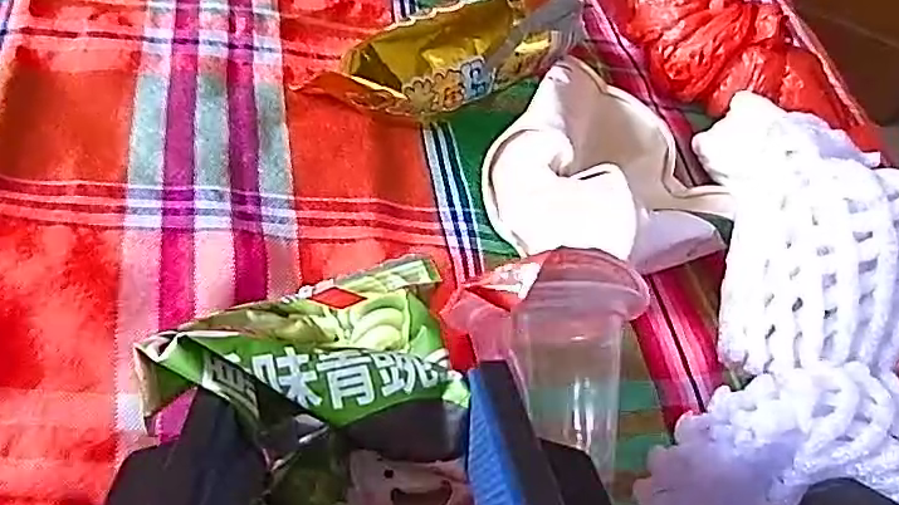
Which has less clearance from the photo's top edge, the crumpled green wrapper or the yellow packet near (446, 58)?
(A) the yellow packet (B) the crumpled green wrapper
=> (A)
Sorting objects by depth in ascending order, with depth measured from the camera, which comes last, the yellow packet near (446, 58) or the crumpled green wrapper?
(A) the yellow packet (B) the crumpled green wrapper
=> (A)
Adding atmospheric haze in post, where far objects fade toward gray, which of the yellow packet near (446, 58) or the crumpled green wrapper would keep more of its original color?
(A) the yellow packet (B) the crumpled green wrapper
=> (B)
